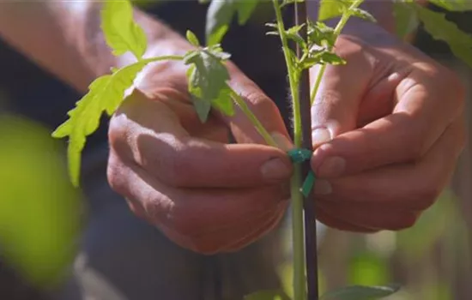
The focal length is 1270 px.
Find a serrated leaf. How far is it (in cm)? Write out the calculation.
Location: (93, 111)
Opposite edges: (69, 171), (136, 63)
Span in pixels = √((136 - 69)² + (171 - 63)²) = 127 px
Physical span ≈ 5.5 cm
Depth = focal length · physical span / span in pixels = 1270 · 5.5 / 127 = 55.0 cm
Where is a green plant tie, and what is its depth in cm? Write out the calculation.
Location: (300, 159)
Opposite edges: (298, 148), (309, 194)
Span in pixels = √((309 - 298)² + (194 - 148)²) = 47 px
Physical span ≈ 2.0 cm
Depth = focal length · physical span / span in pixels = 1270 · 2.0 / 47 = 54.0 cm
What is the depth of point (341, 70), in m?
0.607
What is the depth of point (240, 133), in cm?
59.0
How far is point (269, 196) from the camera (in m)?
0.568
